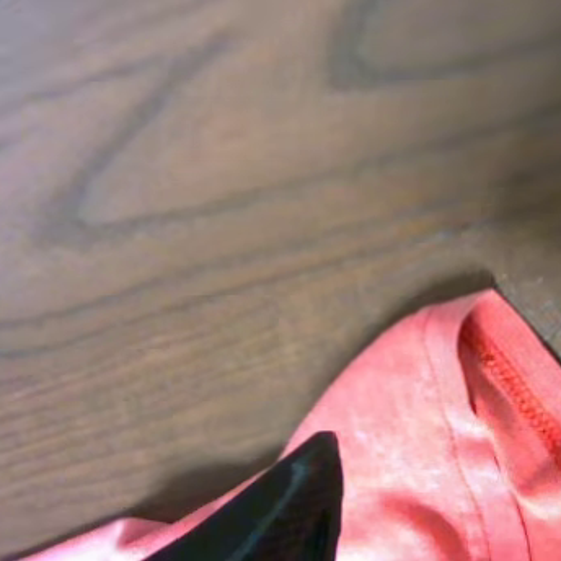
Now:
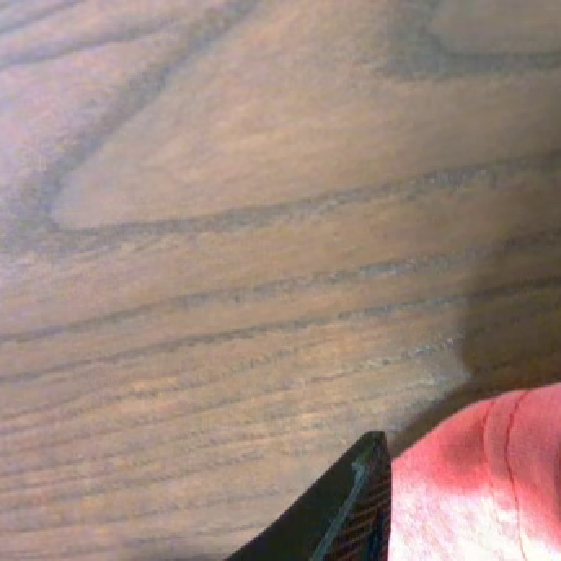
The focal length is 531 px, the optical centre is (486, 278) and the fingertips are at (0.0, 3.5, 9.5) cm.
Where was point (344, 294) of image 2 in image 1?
[309, 254]
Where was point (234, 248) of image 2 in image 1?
[222, 228]
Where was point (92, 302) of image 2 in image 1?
[113, 280]
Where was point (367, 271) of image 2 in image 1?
[324, 236]
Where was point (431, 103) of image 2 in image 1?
[361, 109]
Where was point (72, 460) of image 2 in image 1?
[111, 404]
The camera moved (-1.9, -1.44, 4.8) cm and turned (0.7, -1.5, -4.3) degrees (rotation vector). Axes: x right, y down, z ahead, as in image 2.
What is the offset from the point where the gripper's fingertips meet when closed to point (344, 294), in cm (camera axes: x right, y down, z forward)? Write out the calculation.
In image 1: (309, 254)
Lens distortion: small
Corrected for the turn = (309, 254) rotated by (-0.7, 1.5, 4.3) degrees = (326, 248)
Shift in y = 248 - 294 = -46 px
Pixels from centre = 248 - 278 = -30 px
Depth = (focal length * move down - pixels from centre * move ahead) / shift = (531 * (-1.44) - (-30) * 4.8) / (-46) = (-764.64 - (-144)) / (-46) = -620.64 / (-46) = 13.5 cm
Right of the camera = (x - centre x) * depth / focal length = (344 - 486) * 13.5 / 531 = -3.6 cm
Down from the camera = (y - centre y) * depth / focal length = (294 - 278) * 13.5 / 531 = 0.4 cm
Offset = (right, down, depth) - fingertips = (-3.6, 0.4, 13.5) - (0.0, 3.5, 9.5) = (-3.6, -3.1, 4.0) cm
Is that point where the fingertips would close? no
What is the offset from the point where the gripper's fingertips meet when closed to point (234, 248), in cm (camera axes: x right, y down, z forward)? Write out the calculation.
In image 1: (222, 228)
Lens distortion: small
Corrected for the turn = (222, 228) rotated by (-0.7, 1.5, 4.3) degrees = (244, 216)
Shift in y = 216 - 248 = -32 px
Pixels from centre = 216 - 278 = -62 px
Depth = (focal length * move down - pixels from centre * move ahead) / shift = (531 * (-1.44) - (-62) * 4.8) / (-32) = (-764.64 - (-297.6)) / (-32) = -467.04 / (-32) = 14.6 cm
Right of the camera = (x - centre x) * depth / focal length = (234 - 486) * 14.6 / 531 = -6.9 cm
Down from the camera = (y - centre y) * depth / focal length = (248 - 278) * 14.6 / 531 = -0.8 cm
Offset = (right, down, depth) - fingertips = (-6.9, -0.8, 14.6) - (0.0, 3.5, 9.5) = (-6.9, -4.3, 5.1) cm
Is that point where the fingertips would close? no
